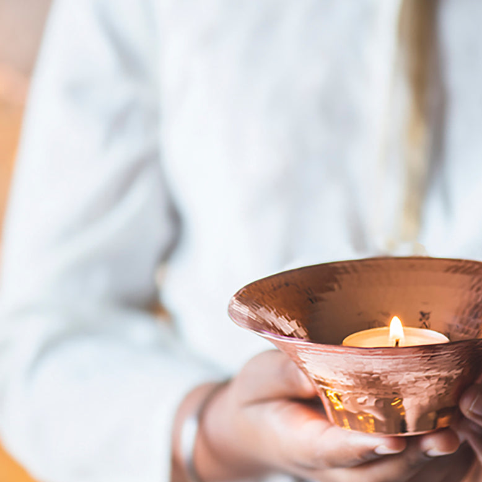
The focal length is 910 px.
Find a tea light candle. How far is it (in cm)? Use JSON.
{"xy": [394, 337], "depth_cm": 31.9}
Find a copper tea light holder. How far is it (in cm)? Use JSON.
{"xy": [372, 304], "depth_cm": 36.5}
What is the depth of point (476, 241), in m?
0.49
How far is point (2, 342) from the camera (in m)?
0.55
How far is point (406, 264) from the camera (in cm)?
36.6
